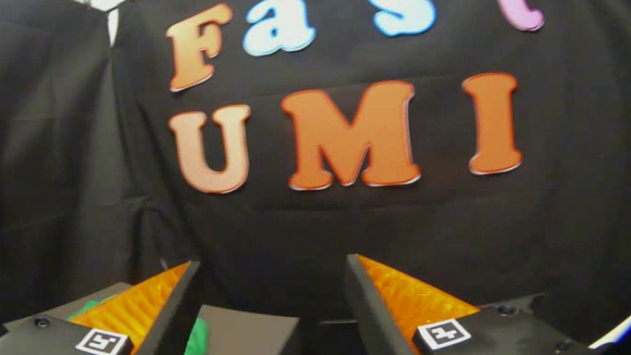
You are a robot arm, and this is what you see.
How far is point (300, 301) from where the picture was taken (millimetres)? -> ~1032 millimetres
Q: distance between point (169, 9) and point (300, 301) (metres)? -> ~1.483 metres
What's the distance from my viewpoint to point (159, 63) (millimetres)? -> ~1049 millimetres
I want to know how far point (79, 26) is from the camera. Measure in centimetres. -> ~88.1 centimetres
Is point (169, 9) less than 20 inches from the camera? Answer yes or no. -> no
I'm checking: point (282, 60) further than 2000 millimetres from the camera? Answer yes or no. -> no
